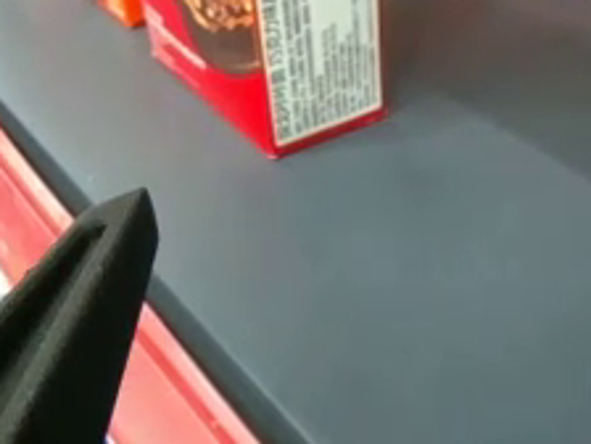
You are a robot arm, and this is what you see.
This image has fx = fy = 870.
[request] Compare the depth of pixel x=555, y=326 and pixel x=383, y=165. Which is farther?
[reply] pixel x=383, y=165
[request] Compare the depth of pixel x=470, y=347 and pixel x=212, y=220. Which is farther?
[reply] pixel x=212, y=220
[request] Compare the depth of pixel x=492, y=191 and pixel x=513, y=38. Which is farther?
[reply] pixel x=513, y=38
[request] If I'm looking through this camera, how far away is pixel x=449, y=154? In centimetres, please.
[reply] ~29.1 cm
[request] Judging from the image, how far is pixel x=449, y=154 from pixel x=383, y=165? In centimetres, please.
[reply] ~2.3 cm
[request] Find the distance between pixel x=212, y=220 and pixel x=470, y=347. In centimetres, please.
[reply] ~9.6 cm
